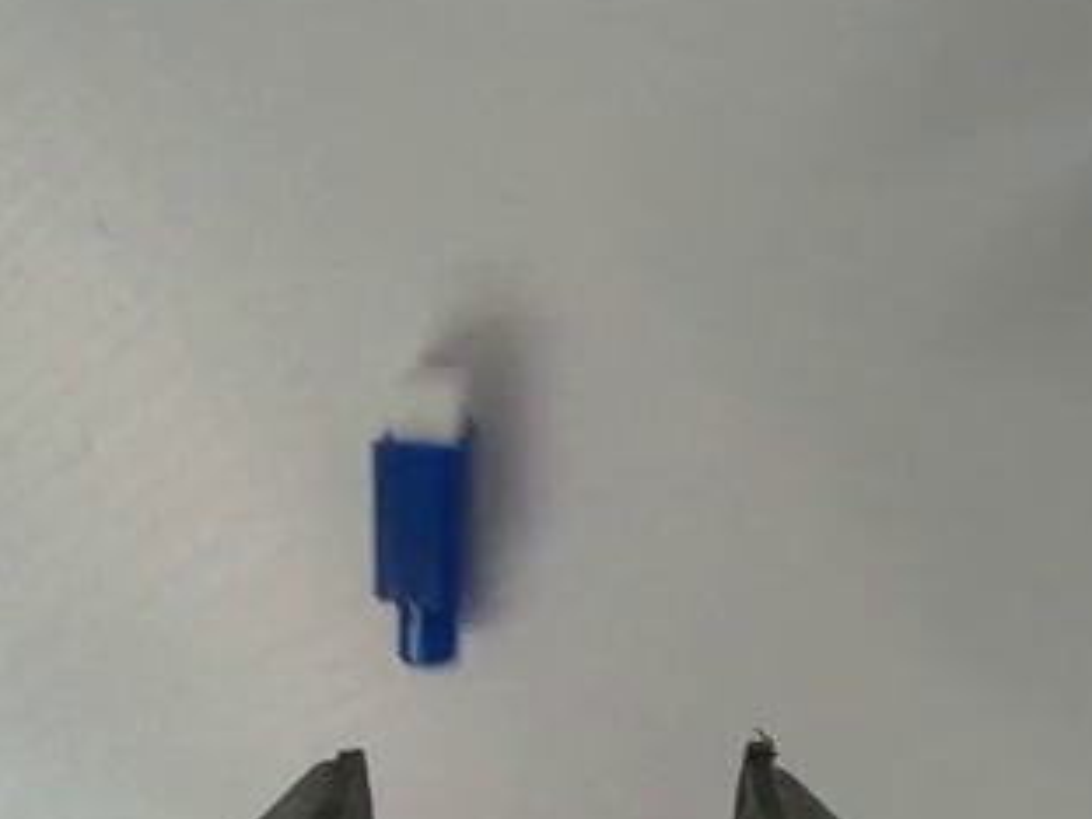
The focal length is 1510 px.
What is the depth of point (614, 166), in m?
0.192
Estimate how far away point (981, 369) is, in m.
0.196
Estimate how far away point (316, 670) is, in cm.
22.7
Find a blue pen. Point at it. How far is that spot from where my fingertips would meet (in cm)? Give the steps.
Where the fingertips would meet: pixel (552, 791), depth ≈ 14.9 cm
Blue pen: pixel (428, 442), depth ≈ 20.1 cm
Ahead = object depth − fingertip depth = 20.1 − 14.9 = 5.2 cm
Right of the fingertips ≈ -1.7 cm
Down from the fingertips ≈ -4.0 cm
Straight-line distance = √(ahead² + right² + down²) = √(5.2² + (-1.7)² + (-4.0)²) = 6.8 cm
